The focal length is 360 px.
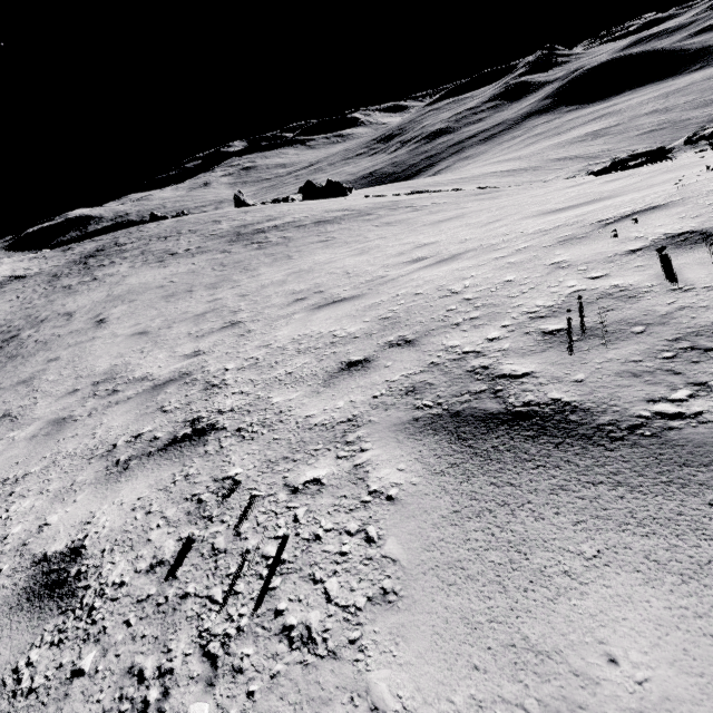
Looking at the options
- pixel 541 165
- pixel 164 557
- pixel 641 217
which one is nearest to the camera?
pixel 164 557

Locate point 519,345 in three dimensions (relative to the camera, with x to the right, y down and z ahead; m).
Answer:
(0.89, -0.06, 1.95)

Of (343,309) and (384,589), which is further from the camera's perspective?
(343,309)

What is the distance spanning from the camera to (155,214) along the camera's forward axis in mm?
62344

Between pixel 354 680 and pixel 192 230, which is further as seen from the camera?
pixel 192 230

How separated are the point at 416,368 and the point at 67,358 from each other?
964 centimetres

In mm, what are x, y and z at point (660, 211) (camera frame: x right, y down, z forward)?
(2427, -1162, 2850)

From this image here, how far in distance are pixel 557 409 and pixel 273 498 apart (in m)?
1.30

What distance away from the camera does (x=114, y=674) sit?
47.2 inches

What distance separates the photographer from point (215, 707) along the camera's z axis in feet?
3.22

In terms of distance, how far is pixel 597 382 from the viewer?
1.47 metres

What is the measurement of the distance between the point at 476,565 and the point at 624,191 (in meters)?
6.53

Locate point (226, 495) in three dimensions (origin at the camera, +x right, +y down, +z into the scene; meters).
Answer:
(-0.67, 0.72, 1.84)

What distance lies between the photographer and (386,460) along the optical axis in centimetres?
158

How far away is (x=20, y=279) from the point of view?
37375 millimetres

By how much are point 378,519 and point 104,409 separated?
4.77 metres

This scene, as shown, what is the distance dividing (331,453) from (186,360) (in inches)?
181

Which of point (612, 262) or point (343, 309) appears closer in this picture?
point (612, 262)

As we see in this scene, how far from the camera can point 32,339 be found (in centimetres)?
1263

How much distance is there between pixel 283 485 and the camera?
172cm

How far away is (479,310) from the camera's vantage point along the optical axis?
2.58 m

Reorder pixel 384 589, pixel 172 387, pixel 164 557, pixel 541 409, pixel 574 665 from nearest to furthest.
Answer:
pixel 574 665
pixel 384 589
pixel 541 409
pixel 164 557
pixel 172 387

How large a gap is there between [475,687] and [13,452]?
5.59m
